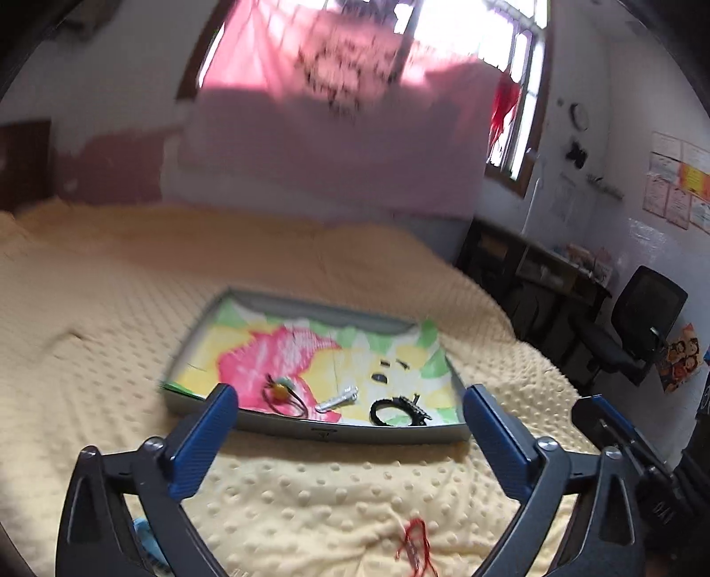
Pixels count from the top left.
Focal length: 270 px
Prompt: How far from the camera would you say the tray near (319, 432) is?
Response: 233 millimetres

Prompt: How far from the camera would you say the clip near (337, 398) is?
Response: 303 millimetres

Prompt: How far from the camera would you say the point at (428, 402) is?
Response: 333 millimetres

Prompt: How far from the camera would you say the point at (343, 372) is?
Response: 355 millimetres

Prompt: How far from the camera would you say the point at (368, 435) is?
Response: 242 millimetres

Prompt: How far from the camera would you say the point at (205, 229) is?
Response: 853 millimetres

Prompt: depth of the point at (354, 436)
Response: 241 millimetres

